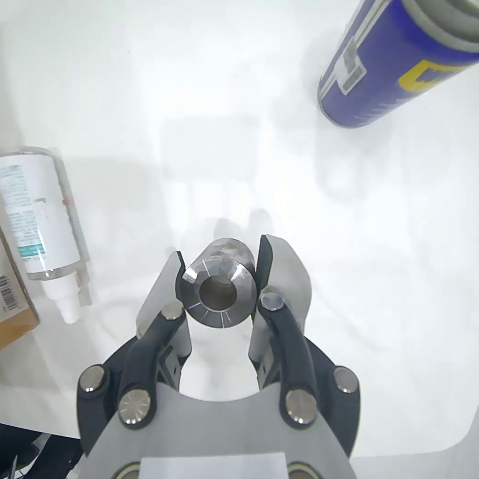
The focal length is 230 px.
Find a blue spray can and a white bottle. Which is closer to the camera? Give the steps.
Blue spray can: at (393, 67), depth ≈ 6.9 cm
White bottle: at (37, 216), depth ≈ 15.7 cm
Compare the depths: 6.9 < 15.7
Answer: blue spray can
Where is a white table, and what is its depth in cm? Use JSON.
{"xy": [236, 92], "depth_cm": 14.4}
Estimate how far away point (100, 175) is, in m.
0.17
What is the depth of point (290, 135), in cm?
14.7
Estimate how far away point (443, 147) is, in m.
0.13
